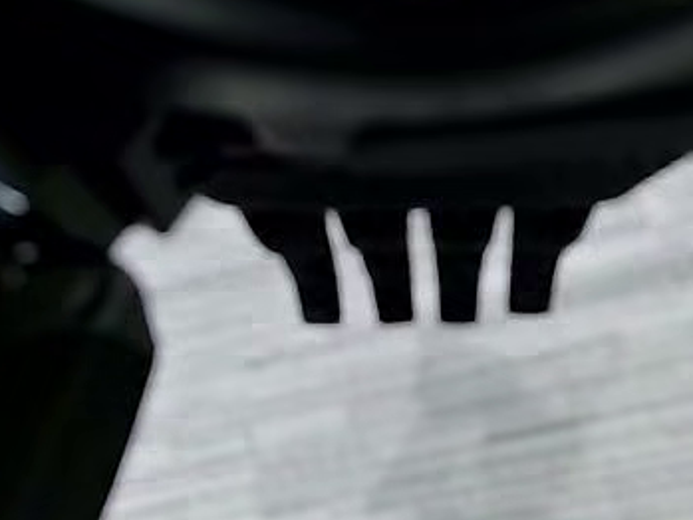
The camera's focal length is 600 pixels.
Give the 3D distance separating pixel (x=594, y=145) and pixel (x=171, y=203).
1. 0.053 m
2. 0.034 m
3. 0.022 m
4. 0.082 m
1
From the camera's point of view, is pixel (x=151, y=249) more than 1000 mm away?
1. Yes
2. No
2
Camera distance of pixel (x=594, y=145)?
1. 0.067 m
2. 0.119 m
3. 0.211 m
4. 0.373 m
1
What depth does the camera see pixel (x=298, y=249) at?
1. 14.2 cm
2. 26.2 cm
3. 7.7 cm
1
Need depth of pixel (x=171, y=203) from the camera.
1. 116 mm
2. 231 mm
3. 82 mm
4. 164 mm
3
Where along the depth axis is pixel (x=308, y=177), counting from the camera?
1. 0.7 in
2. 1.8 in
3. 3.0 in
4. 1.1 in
3
